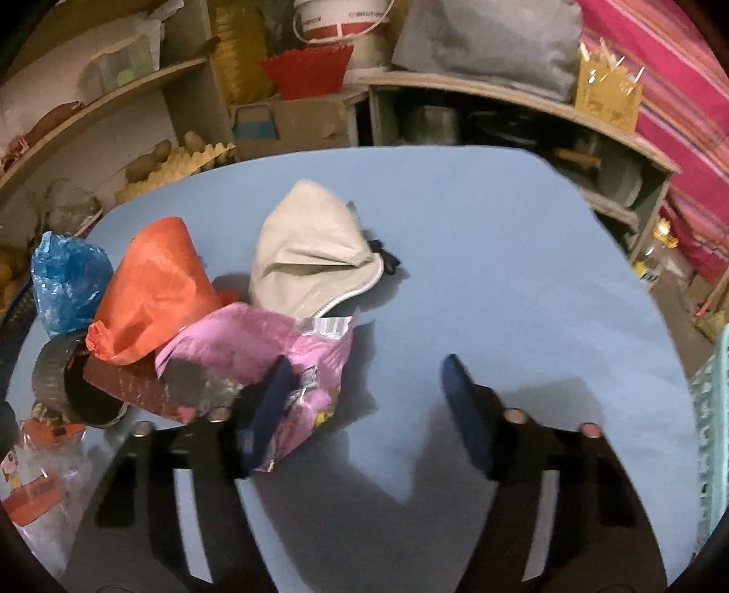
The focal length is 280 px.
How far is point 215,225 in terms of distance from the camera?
9.23 inches

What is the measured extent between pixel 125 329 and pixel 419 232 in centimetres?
19.5

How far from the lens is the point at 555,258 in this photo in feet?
0.569

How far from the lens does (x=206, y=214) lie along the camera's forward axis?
9.86 inches

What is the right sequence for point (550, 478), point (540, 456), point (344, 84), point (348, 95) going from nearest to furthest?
point (540, 456) → point (550, 478) → point (348, 95) → point (344, 84)

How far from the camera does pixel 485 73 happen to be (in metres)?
0.464

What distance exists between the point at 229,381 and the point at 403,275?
0.393 feet

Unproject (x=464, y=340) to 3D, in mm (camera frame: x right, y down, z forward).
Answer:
(53, 26, 141)

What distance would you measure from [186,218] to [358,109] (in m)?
0.467

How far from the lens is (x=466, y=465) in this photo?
99 mm

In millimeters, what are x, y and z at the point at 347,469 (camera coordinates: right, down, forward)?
(-7, 76, 103)

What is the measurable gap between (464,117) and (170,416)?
77.9cm

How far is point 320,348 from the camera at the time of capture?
0.359 ft

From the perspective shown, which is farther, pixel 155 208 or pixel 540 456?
pixel 155 208

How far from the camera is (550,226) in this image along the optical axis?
0.198 meters

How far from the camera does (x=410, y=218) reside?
213 mm

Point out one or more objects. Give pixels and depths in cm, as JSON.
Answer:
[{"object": "pink packet", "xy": [274, 351], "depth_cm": 10.4}]

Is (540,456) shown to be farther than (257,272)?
No
